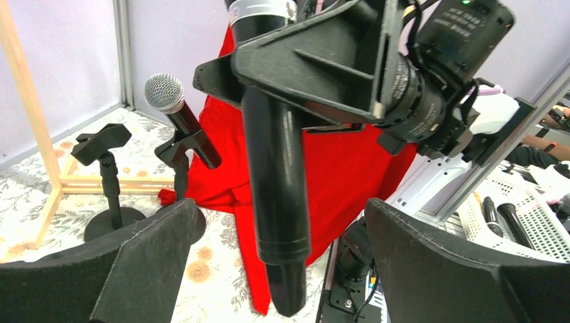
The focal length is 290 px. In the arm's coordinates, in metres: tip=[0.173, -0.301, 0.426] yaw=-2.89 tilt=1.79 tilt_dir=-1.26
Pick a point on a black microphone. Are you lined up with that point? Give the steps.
Black microphone: pixel (163, 87)
Going straight down, the gripper lands at: (278, 210)
Error right in the image ≈ -0.144 m
Error up in the image ≈ 0.248 m
Image right, in the arm's axes = (cos(yaw), sin(yaw)) = (cos(-2.89), sin(-2.89)) = (-0.969, -0.249)
Image up, in the arm's axes = (-sin(yaw), cos(yaw)) = (0.249, -0.969)
Move = error right × image right + error up × image up = -0.144 × (-0.969, -0.249) + 0.248 × (0.249, -0.969) = (0.201, -0.204) m
New position = tip + move = (0.173, -0.301) + (0.201, -0.204) = (0.374, -0.505) m
Distance to move = √(0.201² + (-0.204)²) = 0.286 m
Lined up (within 0.02 m)? 0.286 ≥ 0.02, so no
